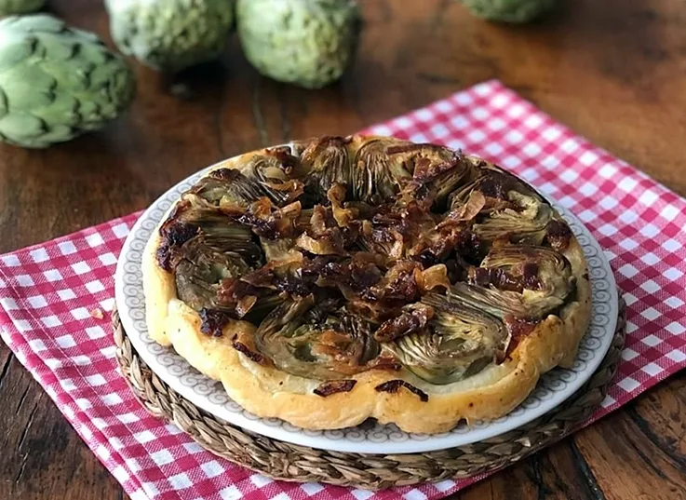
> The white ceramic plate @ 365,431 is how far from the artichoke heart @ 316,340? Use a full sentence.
Between the artichoke heart @ 316,340 and the white ceramic plate @ 365,431, the distance is 0.055 meters.
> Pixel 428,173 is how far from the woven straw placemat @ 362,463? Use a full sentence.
Between the woven straw placemat @ 362,463 and pixel 428,173, the distance is 0.196 meters.
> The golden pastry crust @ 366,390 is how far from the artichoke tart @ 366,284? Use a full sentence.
Between the artichoke tart @ 366,284 and the golden pastry crust @ 366,390, the distance is 0.075 meters.
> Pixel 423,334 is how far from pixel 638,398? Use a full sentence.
Between pixel 638,398 and pixel 423,334, the distance is 0.151 meters.
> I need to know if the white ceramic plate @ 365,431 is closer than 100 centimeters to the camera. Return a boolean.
true
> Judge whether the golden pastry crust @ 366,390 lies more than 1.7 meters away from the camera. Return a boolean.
false
